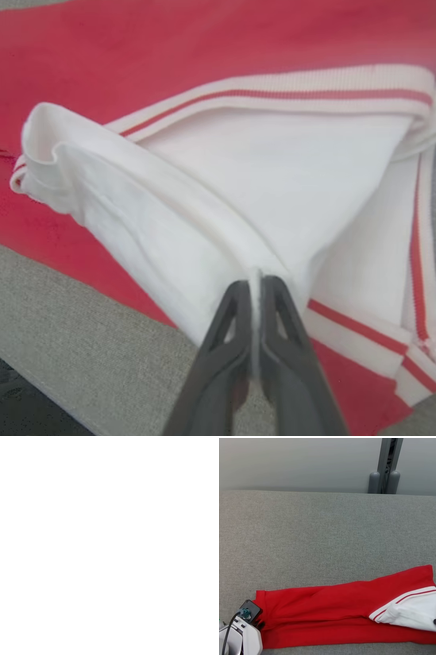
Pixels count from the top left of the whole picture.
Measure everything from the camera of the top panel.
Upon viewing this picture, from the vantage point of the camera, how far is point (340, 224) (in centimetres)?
11.9

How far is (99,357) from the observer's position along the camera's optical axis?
0.184m

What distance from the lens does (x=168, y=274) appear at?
120 mm

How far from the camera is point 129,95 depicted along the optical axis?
175mm

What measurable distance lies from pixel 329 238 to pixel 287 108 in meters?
0.048

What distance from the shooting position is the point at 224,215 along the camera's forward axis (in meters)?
0.123

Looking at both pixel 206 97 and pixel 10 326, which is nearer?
pixel 206 97

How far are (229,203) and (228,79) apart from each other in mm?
47

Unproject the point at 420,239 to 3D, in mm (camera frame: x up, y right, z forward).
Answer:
(-7, 66, 123)

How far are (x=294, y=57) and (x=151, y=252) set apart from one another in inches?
3.29

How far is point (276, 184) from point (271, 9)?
0.213ft

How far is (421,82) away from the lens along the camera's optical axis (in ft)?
0.397

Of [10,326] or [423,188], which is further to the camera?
[10,326]

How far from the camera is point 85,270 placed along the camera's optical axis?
0.192 m

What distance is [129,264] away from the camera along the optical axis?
0.440 feet

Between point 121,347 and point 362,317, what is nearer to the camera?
point 362,317

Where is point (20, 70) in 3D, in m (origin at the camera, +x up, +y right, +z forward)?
(0.072, -0.097, 0.207)
